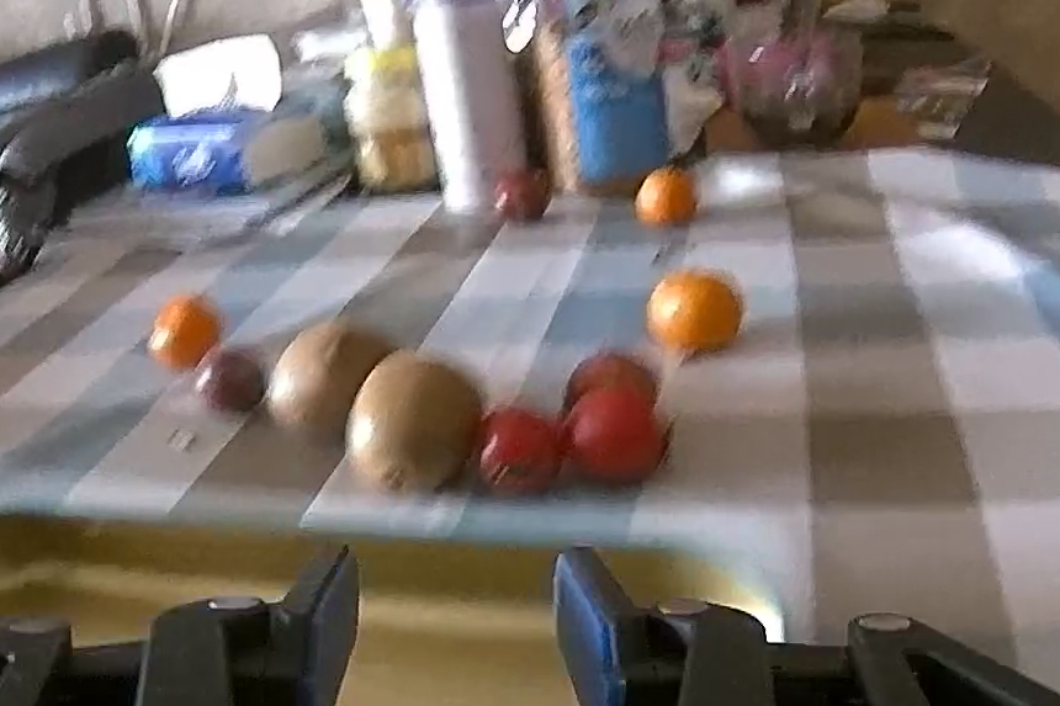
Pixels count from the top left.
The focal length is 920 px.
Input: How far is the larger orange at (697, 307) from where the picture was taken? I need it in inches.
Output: 15.8 inches
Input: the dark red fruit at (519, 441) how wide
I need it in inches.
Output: 1.2 inches
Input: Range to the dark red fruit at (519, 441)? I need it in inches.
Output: 13.1 inches
